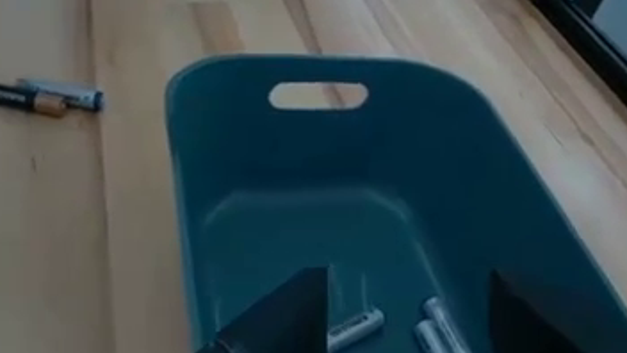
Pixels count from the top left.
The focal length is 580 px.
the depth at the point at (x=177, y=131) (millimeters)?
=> 233
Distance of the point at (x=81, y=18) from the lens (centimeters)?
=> 38.0
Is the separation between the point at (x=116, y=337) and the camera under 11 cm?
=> No.
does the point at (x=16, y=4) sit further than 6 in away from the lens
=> Yes.
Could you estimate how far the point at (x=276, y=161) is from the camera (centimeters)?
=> 28.7
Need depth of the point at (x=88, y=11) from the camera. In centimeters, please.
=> 38.6
